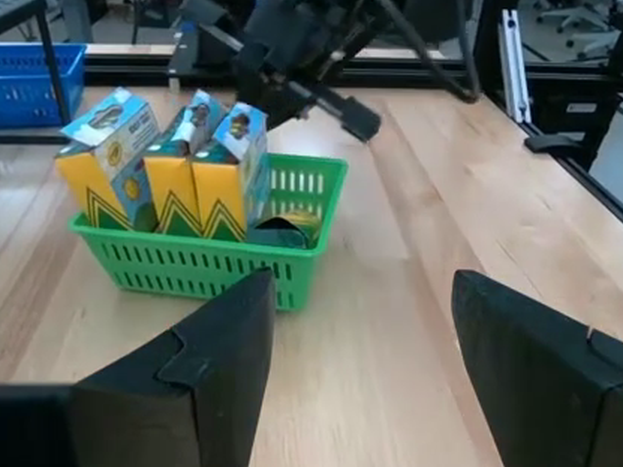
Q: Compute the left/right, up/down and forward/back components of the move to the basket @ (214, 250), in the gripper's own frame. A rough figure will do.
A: It's 7 centimeters to the left, 6 centimeters down and 15 centimeters forward in the gripper's frame.
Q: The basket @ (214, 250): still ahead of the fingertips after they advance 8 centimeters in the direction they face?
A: Yes.
